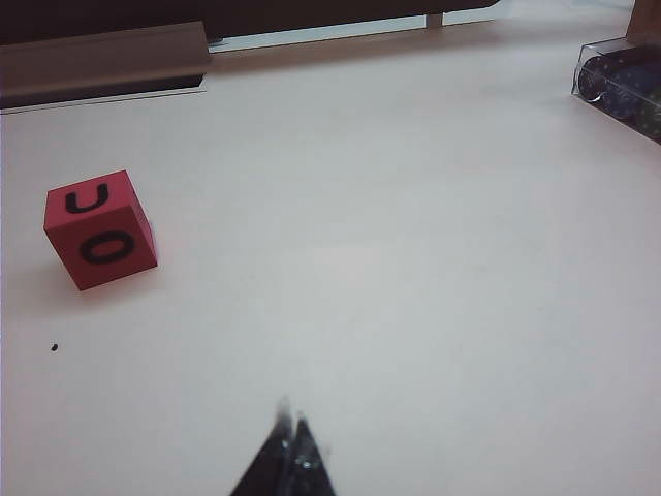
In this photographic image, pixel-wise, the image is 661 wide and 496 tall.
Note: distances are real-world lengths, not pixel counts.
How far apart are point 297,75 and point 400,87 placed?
0.14 metres

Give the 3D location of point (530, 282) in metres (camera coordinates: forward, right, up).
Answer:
(0.272, 0.112, -0.021)

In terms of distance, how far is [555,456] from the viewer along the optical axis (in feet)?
0.64

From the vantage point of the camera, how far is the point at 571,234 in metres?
0.30

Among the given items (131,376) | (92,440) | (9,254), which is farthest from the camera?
(9,254)

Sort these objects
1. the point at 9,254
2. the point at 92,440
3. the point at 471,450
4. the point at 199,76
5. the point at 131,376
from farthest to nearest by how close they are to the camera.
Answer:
1. the point at 199,76
2. the point at 9,254
3. the point at 131,376
4. the point at 92,440
5. the point at 471,450

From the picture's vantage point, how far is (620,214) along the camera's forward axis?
1.023 feet

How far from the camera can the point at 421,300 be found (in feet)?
0.89

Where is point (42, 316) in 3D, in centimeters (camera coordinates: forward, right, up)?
(29.2, -18.2, -4.3)

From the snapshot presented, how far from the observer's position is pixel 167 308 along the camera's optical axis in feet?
0.94

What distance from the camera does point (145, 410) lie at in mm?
232

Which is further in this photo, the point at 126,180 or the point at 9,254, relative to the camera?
the point at 9,254

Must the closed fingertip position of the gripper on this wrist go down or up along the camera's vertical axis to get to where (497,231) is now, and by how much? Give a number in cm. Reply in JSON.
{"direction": "up", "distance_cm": 4.7}

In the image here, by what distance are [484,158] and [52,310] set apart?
0.33 meters

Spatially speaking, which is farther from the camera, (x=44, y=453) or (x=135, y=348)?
(x=135, y=348)

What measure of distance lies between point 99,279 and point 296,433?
0.18 metres

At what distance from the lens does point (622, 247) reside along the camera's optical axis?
0.943ft

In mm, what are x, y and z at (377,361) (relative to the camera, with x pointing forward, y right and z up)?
(240, 21, -59)

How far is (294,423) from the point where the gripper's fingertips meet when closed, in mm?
130

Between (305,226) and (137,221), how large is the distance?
110 millimetres

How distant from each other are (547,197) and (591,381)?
0.505 feet

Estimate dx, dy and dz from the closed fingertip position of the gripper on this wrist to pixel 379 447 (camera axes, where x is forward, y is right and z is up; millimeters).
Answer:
(109, 28, -50)

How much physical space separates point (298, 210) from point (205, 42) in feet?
1.36

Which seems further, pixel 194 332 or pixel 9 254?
pixel 9 254

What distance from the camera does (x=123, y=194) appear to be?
0.30m

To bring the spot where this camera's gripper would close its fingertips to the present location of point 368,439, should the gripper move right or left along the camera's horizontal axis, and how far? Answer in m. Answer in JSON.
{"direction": "right", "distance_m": 0.023}

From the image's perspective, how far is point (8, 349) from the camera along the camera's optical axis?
0.895 ft
